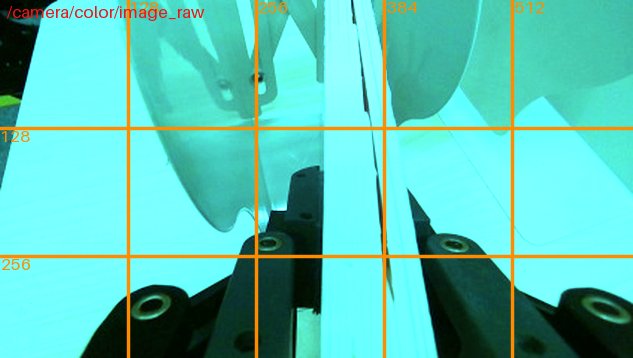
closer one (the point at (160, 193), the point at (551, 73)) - The point at (551, 73).
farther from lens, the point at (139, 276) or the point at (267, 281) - The point at (139, 276).
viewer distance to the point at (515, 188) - 0.21 m.
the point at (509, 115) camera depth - 0.19 m.
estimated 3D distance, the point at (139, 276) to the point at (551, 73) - 0.25 m.
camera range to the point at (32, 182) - 0.21 m.
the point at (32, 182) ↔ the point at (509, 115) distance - 0.31 m.
